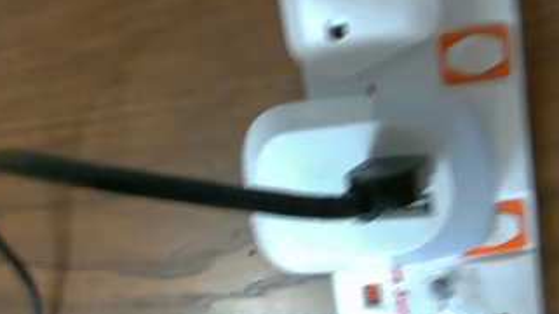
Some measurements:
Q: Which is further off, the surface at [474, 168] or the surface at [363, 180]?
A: the surface at [474, 168]
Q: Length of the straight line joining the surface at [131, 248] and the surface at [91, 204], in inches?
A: around 1.0 in
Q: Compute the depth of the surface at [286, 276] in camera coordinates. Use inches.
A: around 9.0 in
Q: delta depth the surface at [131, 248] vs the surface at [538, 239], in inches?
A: around 1.8 in
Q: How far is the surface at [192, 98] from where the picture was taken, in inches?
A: around 8.9 in
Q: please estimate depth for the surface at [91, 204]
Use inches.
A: around 9.7 in
